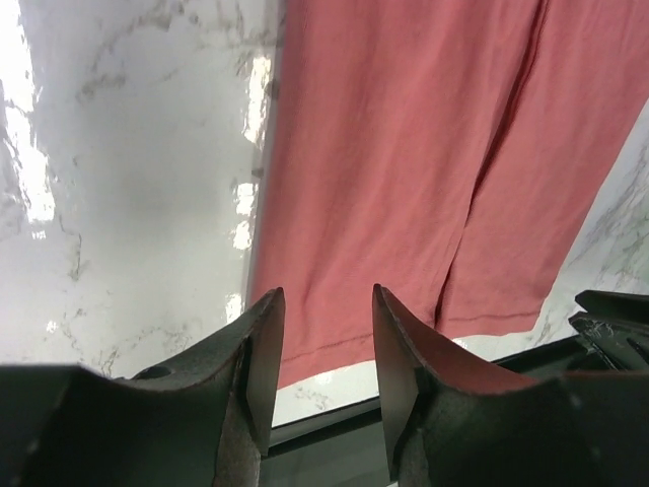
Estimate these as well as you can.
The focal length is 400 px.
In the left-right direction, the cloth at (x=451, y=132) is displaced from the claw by 6.4 cm right.
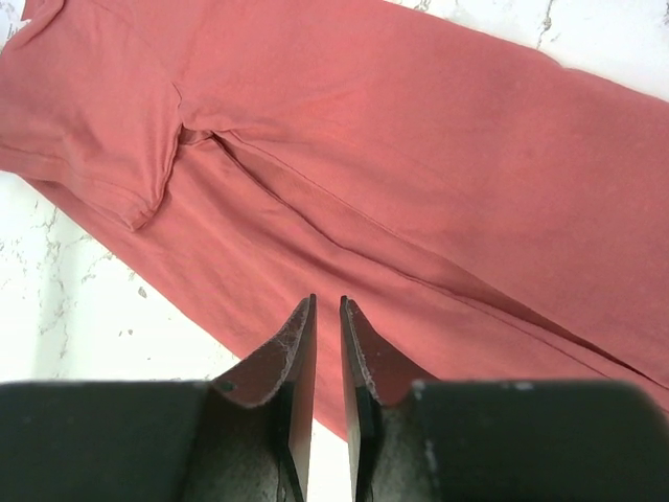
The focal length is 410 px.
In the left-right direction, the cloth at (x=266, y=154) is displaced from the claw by 4.1 cm left.
